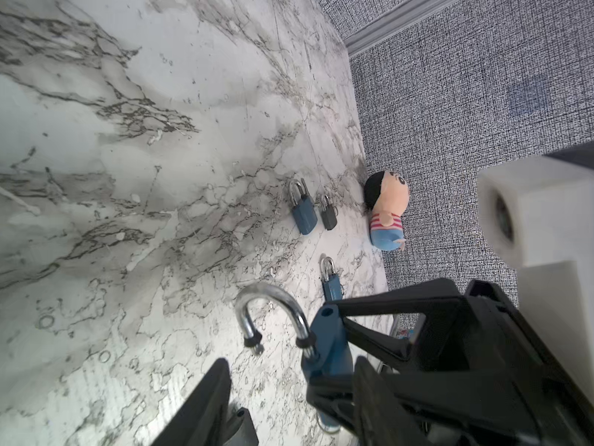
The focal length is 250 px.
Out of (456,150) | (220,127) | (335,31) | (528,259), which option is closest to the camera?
(528,259)

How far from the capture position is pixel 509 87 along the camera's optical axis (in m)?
0.582

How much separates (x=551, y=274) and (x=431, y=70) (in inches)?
28.20

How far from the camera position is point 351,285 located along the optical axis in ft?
1.451

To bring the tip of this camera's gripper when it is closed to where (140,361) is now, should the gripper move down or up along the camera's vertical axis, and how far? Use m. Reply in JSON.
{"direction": "down", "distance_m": 0.020}

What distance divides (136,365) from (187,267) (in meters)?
0.060

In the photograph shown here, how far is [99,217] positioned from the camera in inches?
5.15

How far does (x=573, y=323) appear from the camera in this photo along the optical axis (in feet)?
0.292

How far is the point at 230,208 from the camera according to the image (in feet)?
0.708

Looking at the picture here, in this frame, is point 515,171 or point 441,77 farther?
point 441,77

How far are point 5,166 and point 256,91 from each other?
0.728ft

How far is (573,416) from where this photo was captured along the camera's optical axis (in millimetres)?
90

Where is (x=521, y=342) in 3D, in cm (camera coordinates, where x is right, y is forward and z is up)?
(10.1, 11.3, -5.0)

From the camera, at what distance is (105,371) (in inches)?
4.80

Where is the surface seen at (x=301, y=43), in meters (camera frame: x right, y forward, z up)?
(0.007, 0.412, 0.272)

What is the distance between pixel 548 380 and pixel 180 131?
0.236 meters

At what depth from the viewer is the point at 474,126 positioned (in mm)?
619

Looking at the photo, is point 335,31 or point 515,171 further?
point 335,31

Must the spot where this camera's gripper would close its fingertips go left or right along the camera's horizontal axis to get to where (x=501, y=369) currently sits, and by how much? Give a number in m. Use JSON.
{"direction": "right", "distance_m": 0.086}

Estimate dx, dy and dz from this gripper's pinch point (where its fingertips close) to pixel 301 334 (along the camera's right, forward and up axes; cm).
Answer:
(0.5, 2.3, 0.4)

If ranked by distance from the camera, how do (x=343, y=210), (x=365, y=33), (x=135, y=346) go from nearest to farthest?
1. (x=135, y=346)
2. (x=343, y=210)
3. (x=365, y=33)

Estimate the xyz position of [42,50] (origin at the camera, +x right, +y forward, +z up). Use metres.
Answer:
(-0.126, 0.122, 0.079)

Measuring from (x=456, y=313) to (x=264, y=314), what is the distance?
0.153 m

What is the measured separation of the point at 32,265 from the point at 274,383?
0.198 meters

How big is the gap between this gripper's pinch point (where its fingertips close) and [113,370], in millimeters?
99

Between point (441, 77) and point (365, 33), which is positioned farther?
point (365, 33)

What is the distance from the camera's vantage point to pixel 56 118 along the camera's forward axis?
12.2 cm
